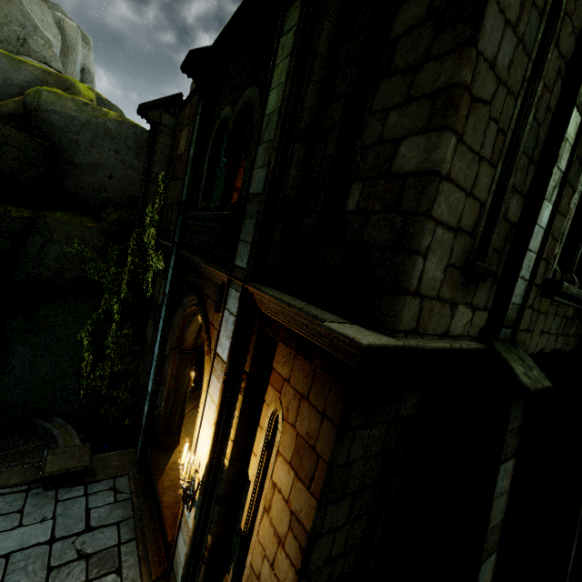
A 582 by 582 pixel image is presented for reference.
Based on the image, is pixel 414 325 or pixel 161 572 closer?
pixel 414 325

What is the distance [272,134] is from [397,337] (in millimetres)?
2834

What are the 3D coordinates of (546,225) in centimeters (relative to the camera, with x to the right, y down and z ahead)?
(288, -74, 327)

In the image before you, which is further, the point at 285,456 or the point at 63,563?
the point at 63,563

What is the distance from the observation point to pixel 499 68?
90.7 inches

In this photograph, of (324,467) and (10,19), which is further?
(10,19)

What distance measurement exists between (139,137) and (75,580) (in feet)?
42.9

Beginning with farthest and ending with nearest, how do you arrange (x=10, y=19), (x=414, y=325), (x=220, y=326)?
(x=10, y=19) → (x=220, y=326) → (x=414, y=325)

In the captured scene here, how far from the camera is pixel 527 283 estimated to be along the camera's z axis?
3.36 metres

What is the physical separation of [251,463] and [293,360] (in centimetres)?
166

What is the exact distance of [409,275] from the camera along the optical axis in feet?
7.47

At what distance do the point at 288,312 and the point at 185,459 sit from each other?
9.88ft

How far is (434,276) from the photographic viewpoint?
2461 millimetres

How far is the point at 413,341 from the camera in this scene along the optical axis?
7.84 feet

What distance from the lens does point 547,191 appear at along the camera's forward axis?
10.1 feet

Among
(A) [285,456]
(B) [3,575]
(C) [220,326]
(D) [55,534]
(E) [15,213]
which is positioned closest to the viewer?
(A) [285,456]

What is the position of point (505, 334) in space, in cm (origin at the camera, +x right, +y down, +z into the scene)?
(245, 49, 333)

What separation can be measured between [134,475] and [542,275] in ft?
29.5

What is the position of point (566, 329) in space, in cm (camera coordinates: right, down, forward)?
(439, 61, 462)

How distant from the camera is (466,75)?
210 centimetres

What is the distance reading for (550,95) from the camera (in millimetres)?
2859

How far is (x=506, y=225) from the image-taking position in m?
2.99

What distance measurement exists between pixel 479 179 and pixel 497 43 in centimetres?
98
